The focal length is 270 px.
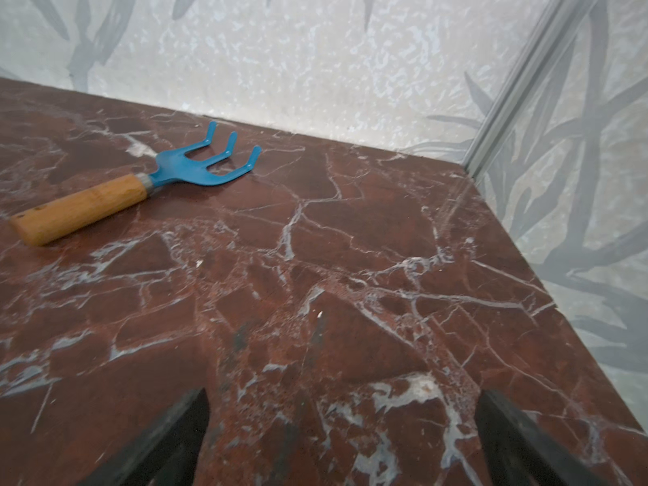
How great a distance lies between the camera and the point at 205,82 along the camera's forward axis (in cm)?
39.6

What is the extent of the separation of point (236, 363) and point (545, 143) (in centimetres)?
45.6

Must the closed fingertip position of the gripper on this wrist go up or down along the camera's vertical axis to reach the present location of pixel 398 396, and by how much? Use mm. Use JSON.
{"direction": "down", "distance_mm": 45}

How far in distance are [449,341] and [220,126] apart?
1.162 ft

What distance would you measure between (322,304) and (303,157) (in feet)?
0.684

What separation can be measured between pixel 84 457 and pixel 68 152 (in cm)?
26.6

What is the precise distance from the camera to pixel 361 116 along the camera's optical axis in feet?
1.423

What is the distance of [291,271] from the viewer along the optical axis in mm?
234

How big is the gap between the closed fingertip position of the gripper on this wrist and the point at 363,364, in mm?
103

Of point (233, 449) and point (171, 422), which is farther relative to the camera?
point (233, 449)

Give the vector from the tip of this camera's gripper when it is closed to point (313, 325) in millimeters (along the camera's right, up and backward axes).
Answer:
(-13, -6, -110)

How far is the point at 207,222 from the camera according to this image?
253mm

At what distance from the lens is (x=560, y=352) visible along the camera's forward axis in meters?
0.228

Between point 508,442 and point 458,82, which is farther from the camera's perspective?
point 458,82

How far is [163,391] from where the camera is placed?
0.527ft

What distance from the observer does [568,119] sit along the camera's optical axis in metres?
0.334

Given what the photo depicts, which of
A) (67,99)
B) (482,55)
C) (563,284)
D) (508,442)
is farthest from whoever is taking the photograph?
(482,55)

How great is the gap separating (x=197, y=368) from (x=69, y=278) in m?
0.110

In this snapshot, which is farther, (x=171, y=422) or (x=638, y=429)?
(x=638, y=429)

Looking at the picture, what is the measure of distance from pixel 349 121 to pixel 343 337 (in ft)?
1.125

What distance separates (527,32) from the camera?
0.366 meters

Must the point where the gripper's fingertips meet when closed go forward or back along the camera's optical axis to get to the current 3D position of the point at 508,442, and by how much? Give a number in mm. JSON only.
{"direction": "back", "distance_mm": 21}

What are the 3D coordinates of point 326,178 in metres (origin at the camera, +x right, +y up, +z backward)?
(0.004, 0.074, -0.338)

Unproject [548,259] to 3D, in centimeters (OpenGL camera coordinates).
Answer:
(29.5, -2.1, -34.1)

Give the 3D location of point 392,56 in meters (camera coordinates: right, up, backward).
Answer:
(0.098, 0.246, -0.382)

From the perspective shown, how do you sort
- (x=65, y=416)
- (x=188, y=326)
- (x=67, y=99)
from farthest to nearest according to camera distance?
(x=67, y=99) > (x=188, y=326) > (x=65, y=416)

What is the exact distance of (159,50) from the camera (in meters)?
0.371
